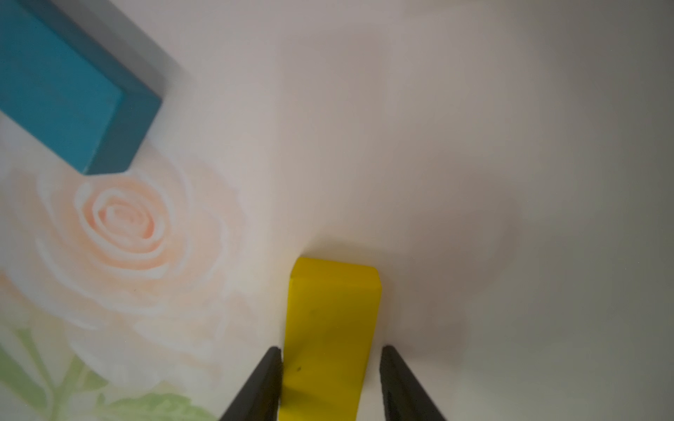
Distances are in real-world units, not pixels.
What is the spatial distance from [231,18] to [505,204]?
0.352 ft

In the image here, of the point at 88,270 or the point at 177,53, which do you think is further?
the point at 88,270

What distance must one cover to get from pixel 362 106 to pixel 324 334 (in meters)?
0.073

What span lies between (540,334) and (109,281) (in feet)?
0.594

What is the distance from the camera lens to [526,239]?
0.087 meters

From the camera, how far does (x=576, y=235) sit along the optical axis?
0.280 feet

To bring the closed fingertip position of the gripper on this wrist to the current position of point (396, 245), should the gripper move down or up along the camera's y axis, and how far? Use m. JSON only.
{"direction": "up", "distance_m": 0.040}

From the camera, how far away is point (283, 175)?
0.277 feet

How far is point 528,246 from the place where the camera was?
87 mm

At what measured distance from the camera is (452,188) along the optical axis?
0.083 metres

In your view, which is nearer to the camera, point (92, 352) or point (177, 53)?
point (177, 53)

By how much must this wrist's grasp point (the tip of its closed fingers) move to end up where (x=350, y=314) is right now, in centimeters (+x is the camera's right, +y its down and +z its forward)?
(0.5, -2.0, -1.7)

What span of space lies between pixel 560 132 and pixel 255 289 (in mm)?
121

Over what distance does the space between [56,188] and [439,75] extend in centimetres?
14.4

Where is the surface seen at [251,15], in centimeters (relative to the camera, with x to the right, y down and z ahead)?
(-2.5, -5.7, 7.2)

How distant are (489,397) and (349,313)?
8.5 centimetres

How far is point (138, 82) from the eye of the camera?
7.5cm

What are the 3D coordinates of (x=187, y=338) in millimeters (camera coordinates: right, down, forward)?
(-65, 51, 106)

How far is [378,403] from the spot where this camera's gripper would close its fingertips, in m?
0.042

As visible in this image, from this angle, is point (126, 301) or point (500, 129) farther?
point (126, 301)

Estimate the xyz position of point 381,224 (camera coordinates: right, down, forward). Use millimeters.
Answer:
(19, 3, 88)

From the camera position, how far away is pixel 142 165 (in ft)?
0.281

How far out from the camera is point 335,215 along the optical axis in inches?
3.46

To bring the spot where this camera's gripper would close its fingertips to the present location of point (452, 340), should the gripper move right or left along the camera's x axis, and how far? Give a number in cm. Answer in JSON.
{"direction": "right", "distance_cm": 5.1}

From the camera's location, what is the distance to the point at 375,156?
0.082 m
